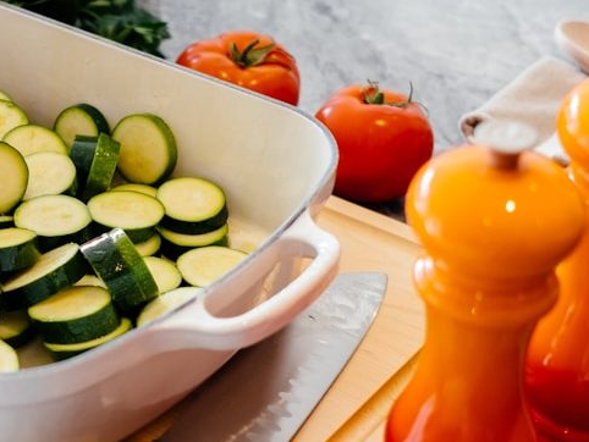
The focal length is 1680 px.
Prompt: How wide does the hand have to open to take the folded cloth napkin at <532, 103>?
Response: 9.3 centimetres

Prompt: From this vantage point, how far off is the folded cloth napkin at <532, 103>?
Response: 115.1 centimetres

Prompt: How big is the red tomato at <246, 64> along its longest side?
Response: 8.4 centimetres

